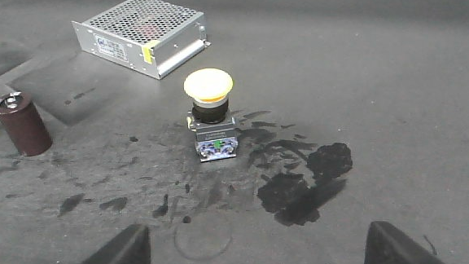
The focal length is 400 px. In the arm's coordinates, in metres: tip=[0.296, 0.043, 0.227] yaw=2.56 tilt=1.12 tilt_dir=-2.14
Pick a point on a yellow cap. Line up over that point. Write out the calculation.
Yellow cap: pixel (208, 85)
Where the gripper would land: below the image
Offset right in the image ≈ -0.040 m
Offset up in the image ≈ 0.197 m
Image right, in the arm's axes = (cos(yaw), sin(yaw)) = (cos(2.56), sin(2.56)) = (-0.836, 0.549)
Image up, in the arm's axes = (-sin(yaw), cos(yaw)) = (-0.549, -0.836)
Move = offset right × image right + offset up × image up = -0.040 × (-0.836, 0.549) + 0.197 × (-0.549, -0.836) = (-0.075, -0.187) m
Target = tip + move = (0.296, 0.043) + (-0.075, -0.187) = (0.221, -0.144) m
Distance to move = √((-0.075)² + (-0.187)²) = 0.201 m
Lined up before the move (within 0.02 m)? 0.201 ≥ 0.02, so no
